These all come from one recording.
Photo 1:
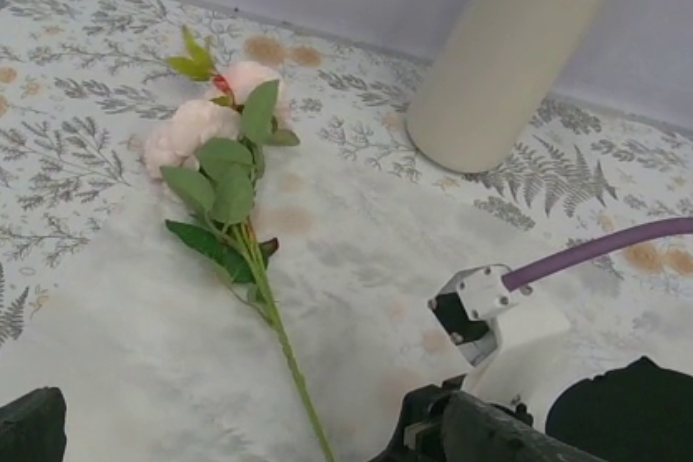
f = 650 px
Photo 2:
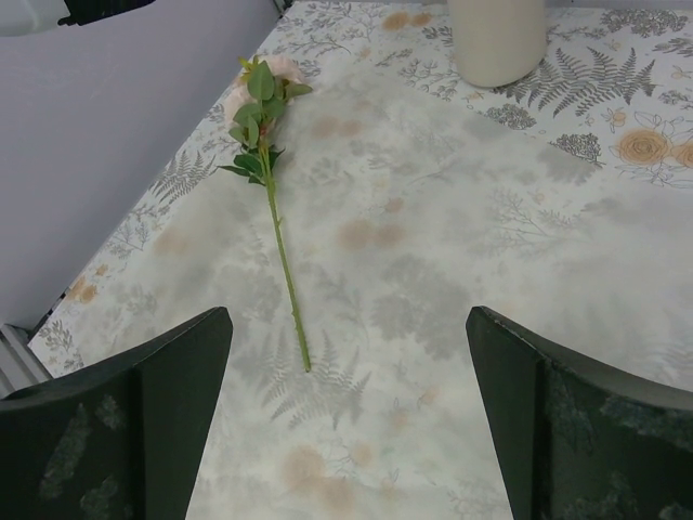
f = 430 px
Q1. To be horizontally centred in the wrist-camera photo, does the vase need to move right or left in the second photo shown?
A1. Left.

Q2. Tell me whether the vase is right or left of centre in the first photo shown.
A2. Right.

